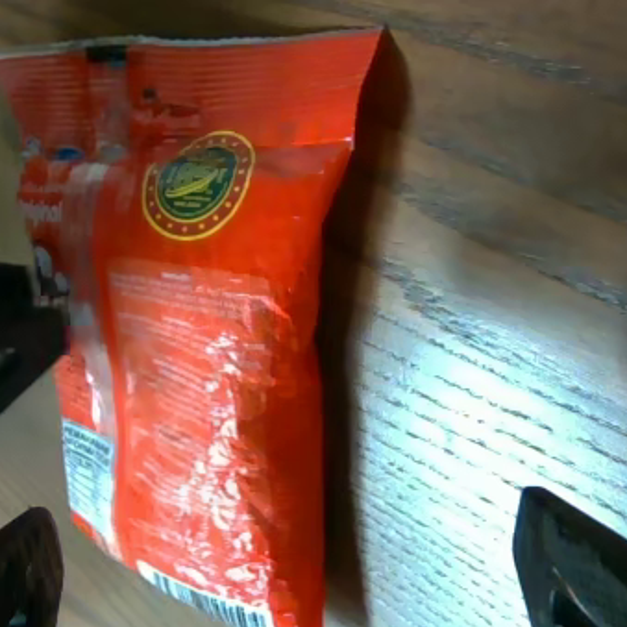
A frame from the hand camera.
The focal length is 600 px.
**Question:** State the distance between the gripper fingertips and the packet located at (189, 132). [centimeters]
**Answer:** 9.7

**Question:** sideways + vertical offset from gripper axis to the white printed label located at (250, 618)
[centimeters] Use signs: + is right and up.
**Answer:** (-0.6, -5.9)

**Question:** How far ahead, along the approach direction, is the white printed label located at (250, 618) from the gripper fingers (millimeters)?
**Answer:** 36

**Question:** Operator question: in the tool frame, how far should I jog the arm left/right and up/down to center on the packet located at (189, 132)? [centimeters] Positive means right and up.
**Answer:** (-2.0, 5.5)

